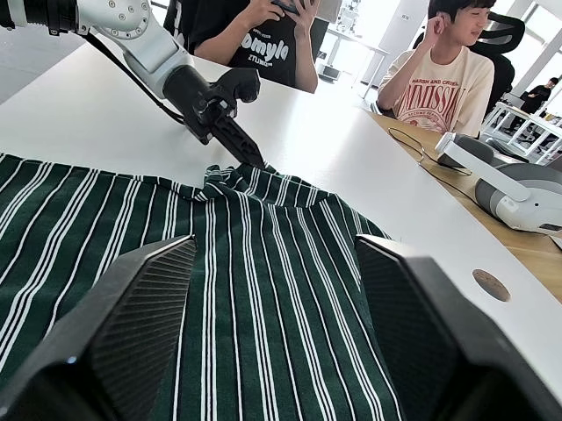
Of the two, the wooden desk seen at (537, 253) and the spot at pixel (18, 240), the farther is the wooden desk seen at (537, 253).
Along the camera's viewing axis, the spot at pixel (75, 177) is 24.2 cm out.
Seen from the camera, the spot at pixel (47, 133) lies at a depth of 27.8 cm.
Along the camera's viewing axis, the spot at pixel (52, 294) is 16.6 cm out.
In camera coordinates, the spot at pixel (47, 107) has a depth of 31.1 cm.
